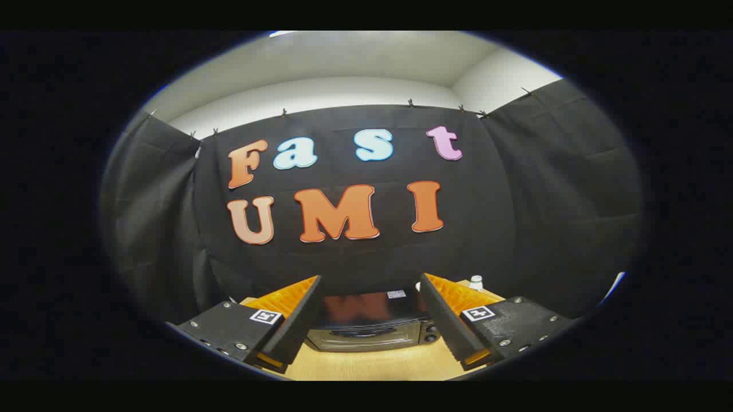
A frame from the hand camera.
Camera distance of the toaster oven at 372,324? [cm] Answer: Looks like 41.2 centimeters.
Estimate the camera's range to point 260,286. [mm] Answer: 852 millimeters.
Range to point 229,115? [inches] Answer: Around 47.4 inches.
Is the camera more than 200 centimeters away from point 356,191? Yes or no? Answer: No.
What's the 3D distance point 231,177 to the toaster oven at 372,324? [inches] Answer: Around 41.6 inches, point to point.
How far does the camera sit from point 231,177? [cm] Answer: Point 231,177 sits about 82.6 centimeters away.
